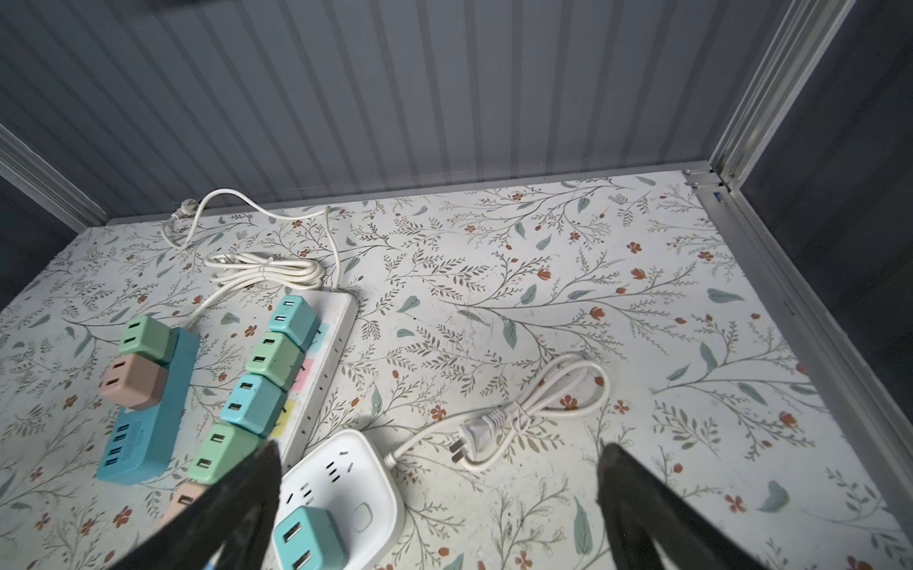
- left shift needed to align gripper with the teal plug at (252, 408)? (Y/N)
- Y
- The long power strip at (334, 305) is to the right of the end effector, true? (Y/N)
- N
- After a 19 in push forward along its pointing axis, is the end effector still shy of the long power strip at (334, 305)? (Y/N)
- N
- How much approach distance remains between the fingertips and the teal plug at (252, 408)?
- Around 5.8 in to go.
